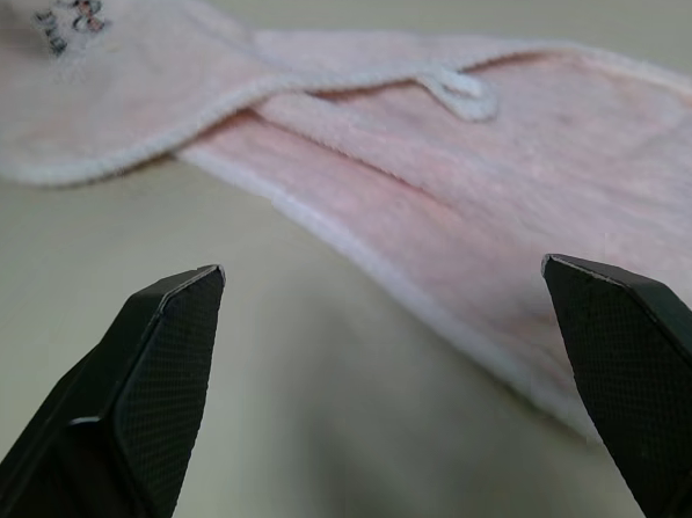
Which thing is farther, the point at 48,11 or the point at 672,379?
the point at 48,11

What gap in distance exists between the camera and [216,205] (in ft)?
0.622

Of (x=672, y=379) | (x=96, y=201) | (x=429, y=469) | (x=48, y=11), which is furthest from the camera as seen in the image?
(x=48, y=11)

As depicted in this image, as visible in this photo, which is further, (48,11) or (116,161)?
(48,11)

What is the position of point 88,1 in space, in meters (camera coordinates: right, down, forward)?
(-0.169, -0.169, 0.291)

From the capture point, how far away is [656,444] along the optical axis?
0.066 metres

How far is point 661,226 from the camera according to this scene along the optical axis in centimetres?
18.2

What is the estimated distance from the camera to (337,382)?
0.141 metres

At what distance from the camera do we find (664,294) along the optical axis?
0.073m

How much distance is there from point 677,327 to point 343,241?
0.401 ft

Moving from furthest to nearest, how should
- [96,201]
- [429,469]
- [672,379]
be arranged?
[96,201]
[429,469]
[672,379]

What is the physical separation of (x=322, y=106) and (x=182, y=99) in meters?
0.070

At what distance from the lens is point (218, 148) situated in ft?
0.684

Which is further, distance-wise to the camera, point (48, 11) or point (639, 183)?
point (48, 11)

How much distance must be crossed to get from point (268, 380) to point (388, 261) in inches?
2.43

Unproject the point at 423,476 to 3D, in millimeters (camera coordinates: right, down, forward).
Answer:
(21, 59, 124)

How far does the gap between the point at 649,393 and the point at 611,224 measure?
0.442ft

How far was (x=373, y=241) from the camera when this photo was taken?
0.177m

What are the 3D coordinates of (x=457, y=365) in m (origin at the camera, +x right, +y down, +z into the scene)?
(0.035, 0.034, 0.145)

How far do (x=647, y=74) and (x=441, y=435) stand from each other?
0.246m

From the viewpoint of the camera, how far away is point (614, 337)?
0.076 metres

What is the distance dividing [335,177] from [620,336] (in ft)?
0.465

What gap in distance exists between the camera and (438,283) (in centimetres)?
16.4
